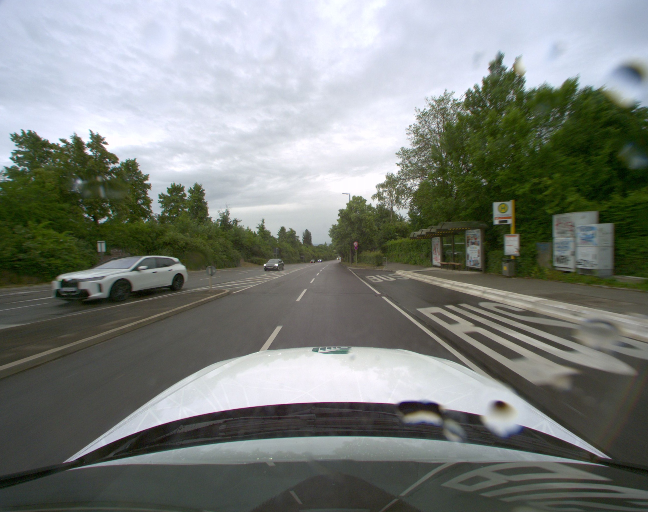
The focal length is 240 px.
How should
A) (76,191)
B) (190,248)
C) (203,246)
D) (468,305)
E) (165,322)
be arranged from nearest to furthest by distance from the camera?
(165,322) → (468,305) → (76,191) → (190,248) → (203,246)

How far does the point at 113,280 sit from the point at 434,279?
516 inches

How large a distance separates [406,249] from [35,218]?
29671mm

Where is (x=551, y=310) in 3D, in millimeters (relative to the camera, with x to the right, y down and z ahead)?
(4981, 1244, 5419)

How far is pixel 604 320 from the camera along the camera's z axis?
14.3 feet

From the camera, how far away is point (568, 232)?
8417 mm

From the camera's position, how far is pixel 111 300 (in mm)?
8545

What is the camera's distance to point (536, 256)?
9.70 meters

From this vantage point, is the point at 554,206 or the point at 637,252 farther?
the point at 554,206

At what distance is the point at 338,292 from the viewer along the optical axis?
1004 centimetres

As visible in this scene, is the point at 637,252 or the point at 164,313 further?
the point at 637,252

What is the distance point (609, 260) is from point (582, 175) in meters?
3.69

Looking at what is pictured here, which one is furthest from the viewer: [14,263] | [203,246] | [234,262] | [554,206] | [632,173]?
[234,262]

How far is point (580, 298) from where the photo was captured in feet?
18.9

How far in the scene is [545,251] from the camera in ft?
30.1

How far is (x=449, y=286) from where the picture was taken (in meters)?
10.1

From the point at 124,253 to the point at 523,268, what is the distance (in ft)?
103

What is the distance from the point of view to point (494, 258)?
1196cm

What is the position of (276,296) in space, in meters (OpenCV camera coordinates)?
(-2.00, 1.57, 9.29)

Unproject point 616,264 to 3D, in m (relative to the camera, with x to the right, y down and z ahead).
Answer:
(9.09, 0.30, 7.65)

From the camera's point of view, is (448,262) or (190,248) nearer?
(448,262)

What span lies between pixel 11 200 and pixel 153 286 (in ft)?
54.1

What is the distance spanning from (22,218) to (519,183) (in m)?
29.9
